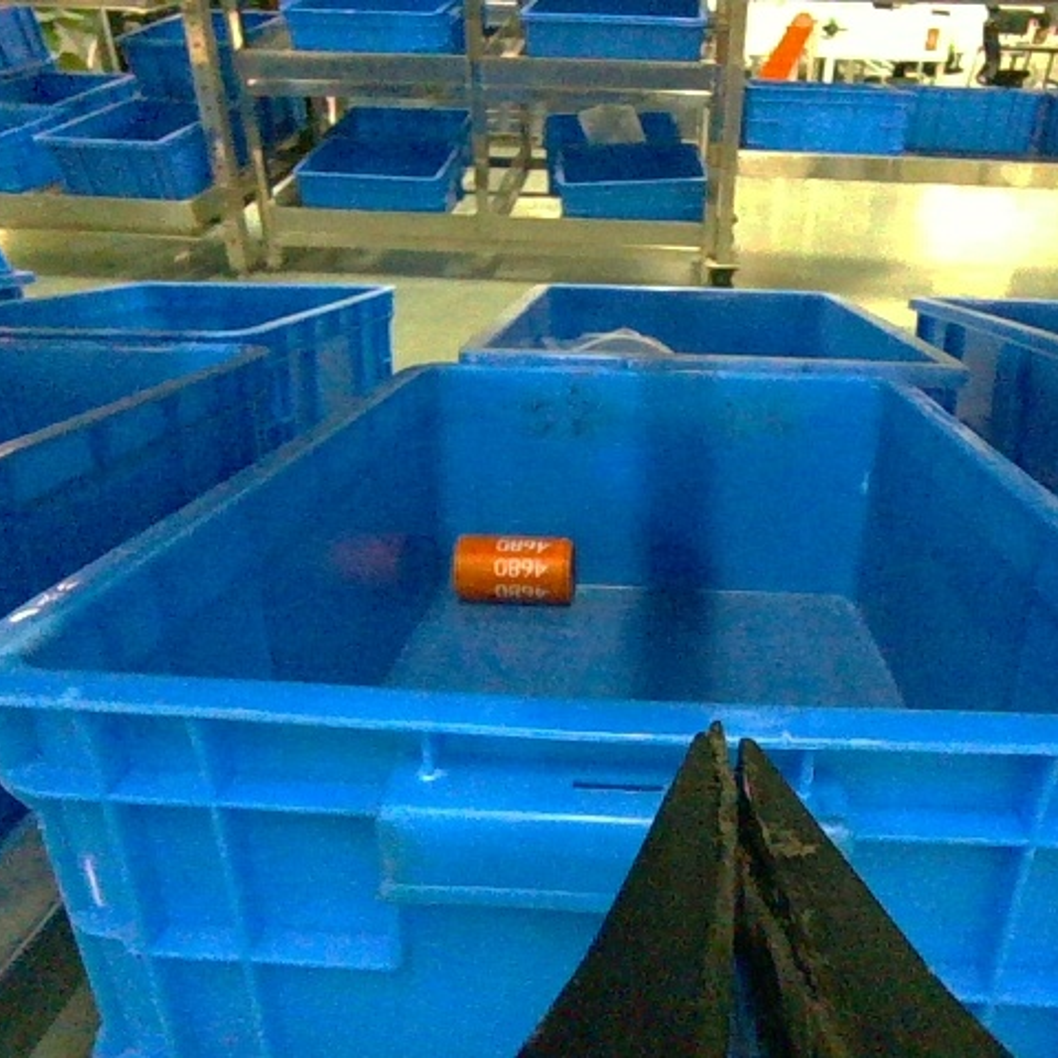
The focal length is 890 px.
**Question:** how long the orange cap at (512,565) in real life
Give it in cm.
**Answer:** 8.1 cm.

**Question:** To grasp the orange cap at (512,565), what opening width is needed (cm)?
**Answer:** 4.4 cm, roughly.

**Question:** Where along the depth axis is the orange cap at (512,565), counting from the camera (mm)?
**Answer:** Approximately 588 mm.

